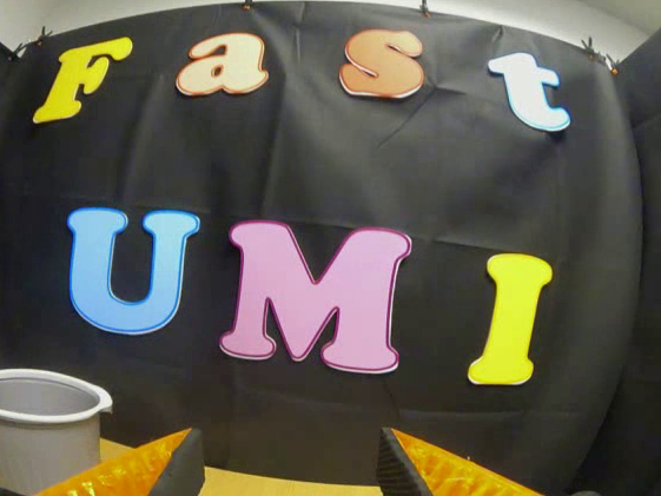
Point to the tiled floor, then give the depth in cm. no tiled floor in view
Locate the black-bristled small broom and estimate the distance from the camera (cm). not visible
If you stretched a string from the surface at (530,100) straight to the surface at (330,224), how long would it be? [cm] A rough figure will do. 72
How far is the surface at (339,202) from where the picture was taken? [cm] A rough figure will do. 78
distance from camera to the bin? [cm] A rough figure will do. 30
